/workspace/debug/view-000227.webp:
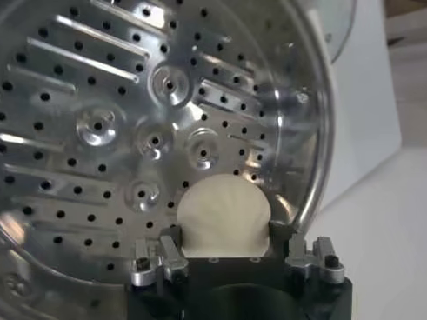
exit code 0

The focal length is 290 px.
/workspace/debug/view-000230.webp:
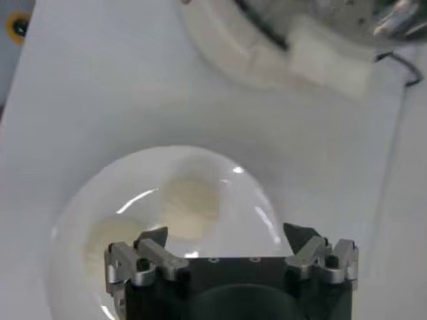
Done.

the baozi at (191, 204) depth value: 394 mm
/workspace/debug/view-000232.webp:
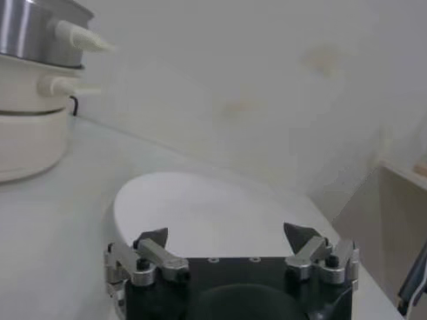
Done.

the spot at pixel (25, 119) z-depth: 321 mm
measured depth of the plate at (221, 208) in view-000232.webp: 473 mm
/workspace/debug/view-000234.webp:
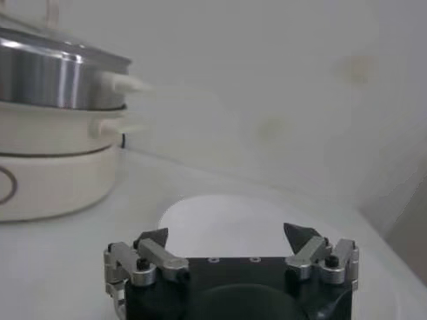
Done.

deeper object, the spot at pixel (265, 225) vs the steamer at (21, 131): The spot at pixel (265, 225)
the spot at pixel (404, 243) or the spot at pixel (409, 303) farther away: The spot at pixel (404, 243)
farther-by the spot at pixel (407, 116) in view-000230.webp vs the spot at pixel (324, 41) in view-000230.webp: 288 mm
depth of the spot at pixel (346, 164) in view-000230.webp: 481 mm
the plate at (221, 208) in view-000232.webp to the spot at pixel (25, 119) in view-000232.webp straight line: 299 mm
